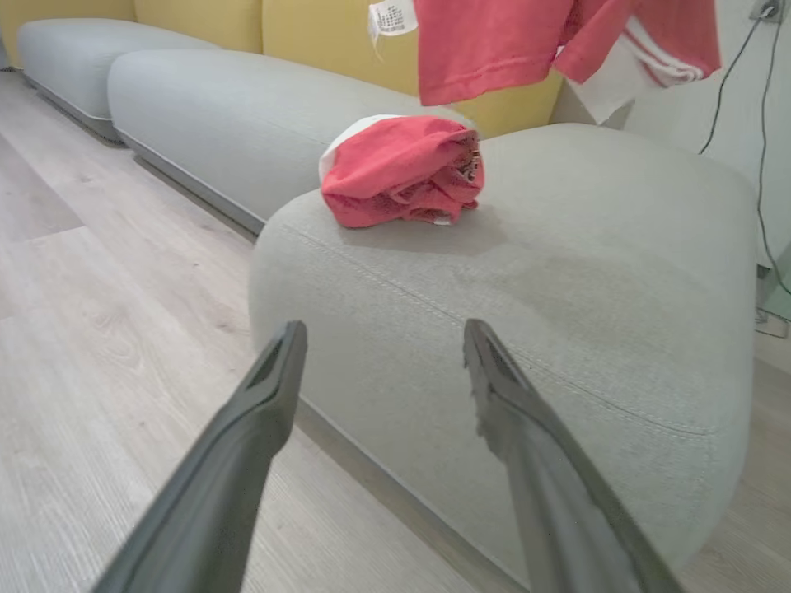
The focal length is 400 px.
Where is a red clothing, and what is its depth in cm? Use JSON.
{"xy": [402, 168], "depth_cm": 38.8}
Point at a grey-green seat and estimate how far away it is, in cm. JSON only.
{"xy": [596, 273], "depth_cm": 40.7}
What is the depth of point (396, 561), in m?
0.50
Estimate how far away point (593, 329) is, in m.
0.35
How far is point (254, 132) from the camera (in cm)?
88.5
